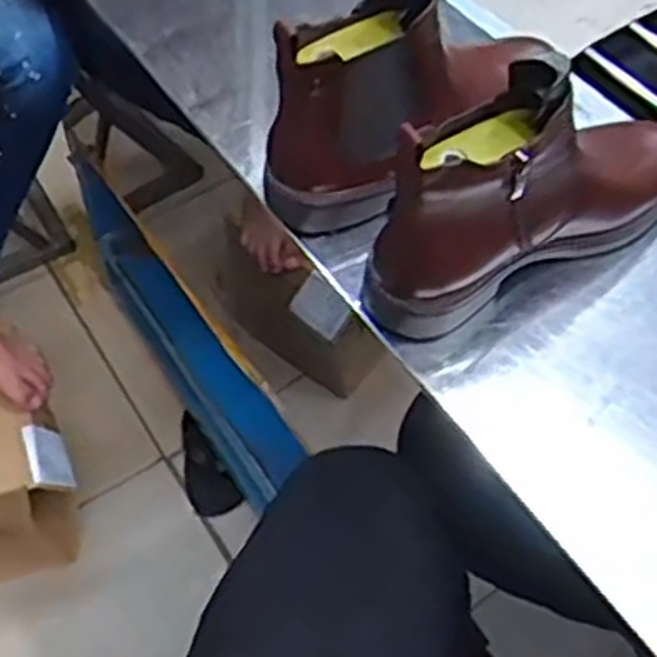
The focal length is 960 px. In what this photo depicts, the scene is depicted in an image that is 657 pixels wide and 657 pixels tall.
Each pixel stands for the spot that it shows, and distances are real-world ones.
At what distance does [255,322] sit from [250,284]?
0.297 feet

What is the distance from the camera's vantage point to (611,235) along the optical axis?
0.712 meters

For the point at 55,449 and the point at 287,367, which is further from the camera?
the point at 287,367

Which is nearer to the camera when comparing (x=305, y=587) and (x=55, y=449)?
(x=305, y=587)

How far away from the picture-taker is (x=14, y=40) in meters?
0.897

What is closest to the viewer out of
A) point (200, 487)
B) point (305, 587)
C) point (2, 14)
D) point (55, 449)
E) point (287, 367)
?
point (305, 587)

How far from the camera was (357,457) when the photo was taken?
720 mm

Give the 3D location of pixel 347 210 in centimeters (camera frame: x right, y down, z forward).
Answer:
(1.4, -8.6, 70.3)

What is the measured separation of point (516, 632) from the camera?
0.623 meters

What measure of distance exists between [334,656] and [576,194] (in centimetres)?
33.5

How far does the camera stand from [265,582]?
634mm

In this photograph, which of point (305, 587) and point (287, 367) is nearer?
point (305, 587)

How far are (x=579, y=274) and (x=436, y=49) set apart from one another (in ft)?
0.620

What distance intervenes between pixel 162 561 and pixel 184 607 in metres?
0.067

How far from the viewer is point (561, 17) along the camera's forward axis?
38.05 inches

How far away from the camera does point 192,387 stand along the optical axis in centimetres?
128.6

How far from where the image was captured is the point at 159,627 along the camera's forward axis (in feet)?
4.341

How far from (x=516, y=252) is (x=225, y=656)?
12.27 inches

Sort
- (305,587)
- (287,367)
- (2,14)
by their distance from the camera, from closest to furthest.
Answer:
1. (305,587)
2. (2,14)
3. (287,367)

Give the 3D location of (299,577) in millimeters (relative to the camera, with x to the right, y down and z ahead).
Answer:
(-20, 158, 640)

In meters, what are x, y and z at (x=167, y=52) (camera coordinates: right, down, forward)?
(-0.140, -0.241, 0.817)

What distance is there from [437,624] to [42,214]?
1.170m

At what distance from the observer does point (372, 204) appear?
703mm
